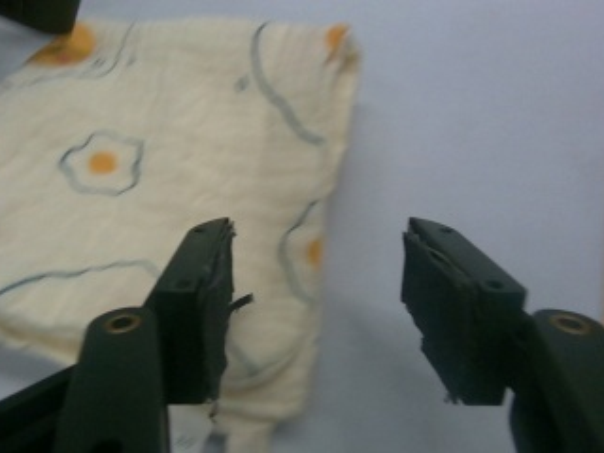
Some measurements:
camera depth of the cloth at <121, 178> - 149 millimetres.
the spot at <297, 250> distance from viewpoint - 112 millimetres.
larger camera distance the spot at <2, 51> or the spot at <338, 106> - The spot at <2, 51>.
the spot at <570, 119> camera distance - 174 millimetres.
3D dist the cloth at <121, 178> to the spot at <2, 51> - 140 millimetres.
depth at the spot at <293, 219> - 121 millimetres.
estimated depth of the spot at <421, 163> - 162 millimetres.
